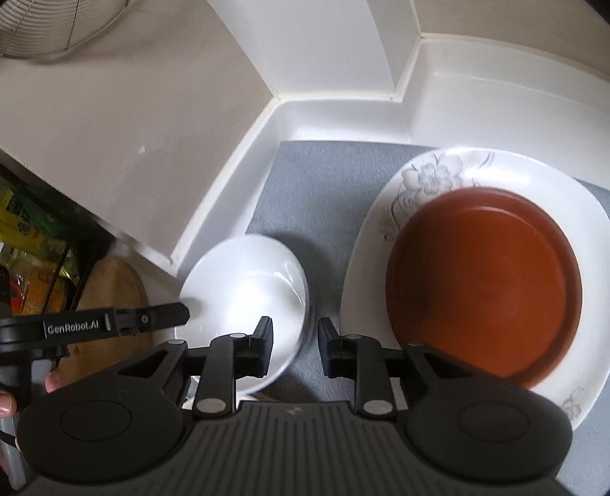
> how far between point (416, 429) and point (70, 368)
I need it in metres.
Just about 0.527 metres.
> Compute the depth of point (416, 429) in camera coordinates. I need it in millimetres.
I'd say 47 millimetres.
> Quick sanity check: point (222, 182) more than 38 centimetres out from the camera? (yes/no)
No.
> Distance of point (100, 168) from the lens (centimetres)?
It's about 18.0 centimetres away.
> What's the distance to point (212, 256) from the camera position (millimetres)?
Roughly 206 millimetres from the viewpoint.
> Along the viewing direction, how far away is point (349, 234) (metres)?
It's about 0.246 metres away.
